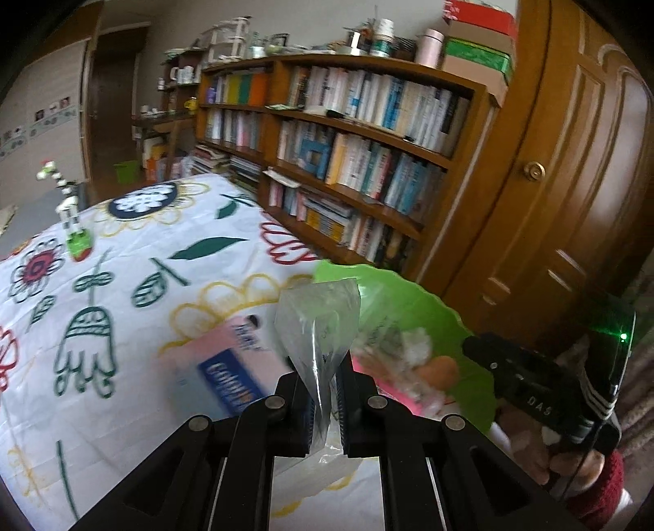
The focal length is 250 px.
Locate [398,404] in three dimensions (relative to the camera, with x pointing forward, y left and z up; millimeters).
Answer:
(76, -23, -39)

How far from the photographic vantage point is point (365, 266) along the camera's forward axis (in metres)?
0.285

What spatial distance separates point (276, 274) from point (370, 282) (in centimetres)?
11.4

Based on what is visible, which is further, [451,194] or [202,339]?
[451,194]

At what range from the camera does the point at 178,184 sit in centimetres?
41.8

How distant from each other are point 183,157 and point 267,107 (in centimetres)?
103.7

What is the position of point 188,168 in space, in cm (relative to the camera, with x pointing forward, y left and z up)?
(144.6, 100.1, 85.2)

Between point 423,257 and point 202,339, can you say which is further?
point 423,257

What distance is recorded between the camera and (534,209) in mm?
607

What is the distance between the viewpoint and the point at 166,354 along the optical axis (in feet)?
0.655

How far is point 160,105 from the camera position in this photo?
153.6 centimetres

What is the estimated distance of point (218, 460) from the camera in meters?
0.060

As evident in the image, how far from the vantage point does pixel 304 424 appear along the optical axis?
0.232ft

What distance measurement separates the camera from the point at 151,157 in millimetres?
1834

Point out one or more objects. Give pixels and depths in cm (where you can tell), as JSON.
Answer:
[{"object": "green leaf-shaped bowl", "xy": [413, 302], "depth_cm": 28.5}, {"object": "wooden door", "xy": [572, 183]}, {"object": "clear plastic bag", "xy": [321, 322]}, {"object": "flowered tablecloth", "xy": [123, 285], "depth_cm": 23.5}]

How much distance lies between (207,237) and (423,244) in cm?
62.8

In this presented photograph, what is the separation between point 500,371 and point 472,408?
0.075m

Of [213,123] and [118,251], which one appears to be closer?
[118,251]
